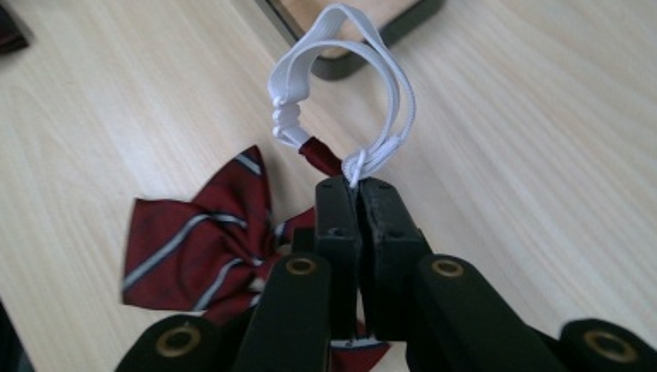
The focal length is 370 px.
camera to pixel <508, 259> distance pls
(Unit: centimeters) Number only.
20.1

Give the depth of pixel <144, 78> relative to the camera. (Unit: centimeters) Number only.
22.6

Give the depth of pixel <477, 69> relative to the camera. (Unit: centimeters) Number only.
21.4

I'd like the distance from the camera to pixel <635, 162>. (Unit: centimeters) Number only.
20.2

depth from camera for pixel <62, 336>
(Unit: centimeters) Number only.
21.2

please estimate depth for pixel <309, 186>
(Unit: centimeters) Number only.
21.2

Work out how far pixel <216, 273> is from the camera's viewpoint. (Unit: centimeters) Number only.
20.4

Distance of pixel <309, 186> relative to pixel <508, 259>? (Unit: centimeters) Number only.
11.3

